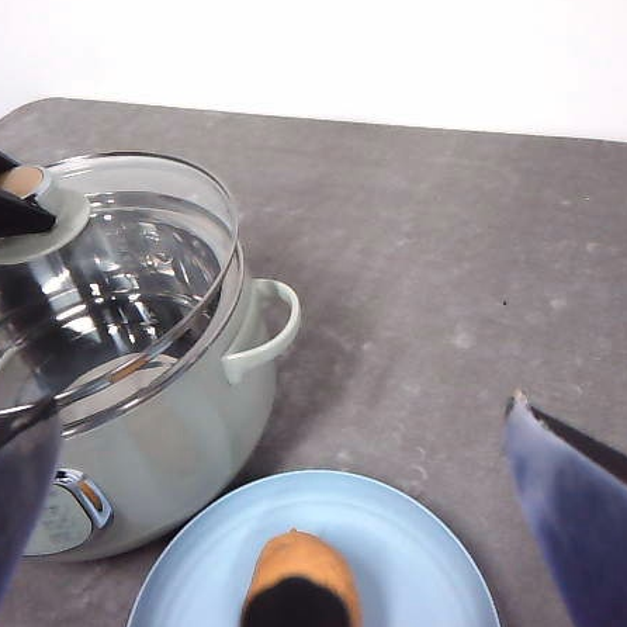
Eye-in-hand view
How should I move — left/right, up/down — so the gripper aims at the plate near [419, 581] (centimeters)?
8 cm right and 22 cm down.
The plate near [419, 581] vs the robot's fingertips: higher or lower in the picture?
Lower.
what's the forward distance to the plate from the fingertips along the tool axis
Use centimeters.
About 17 cm.
